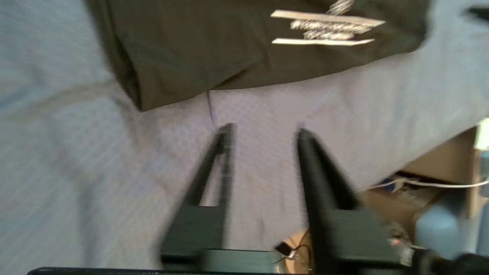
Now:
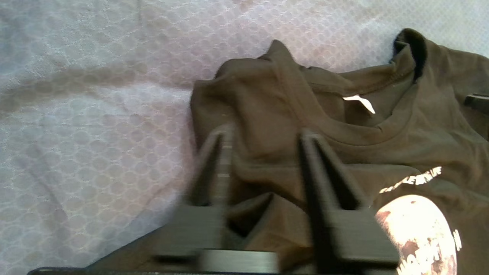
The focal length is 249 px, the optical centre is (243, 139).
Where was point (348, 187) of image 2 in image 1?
on the gripper
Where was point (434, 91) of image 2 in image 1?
out of view
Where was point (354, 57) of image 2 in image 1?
out of view
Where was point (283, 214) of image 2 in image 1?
out of view
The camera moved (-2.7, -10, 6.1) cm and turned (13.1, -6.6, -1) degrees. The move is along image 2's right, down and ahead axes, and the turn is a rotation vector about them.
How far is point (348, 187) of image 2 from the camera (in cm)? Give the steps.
Match in image 1: it moves with the camera, so can't triangulate
Depth by eye: about 6.5 cm
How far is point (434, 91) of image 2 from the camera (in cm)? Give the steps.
Match in image 1: out of view, so can't triangulate
Depth by eye: about 25.0 cm
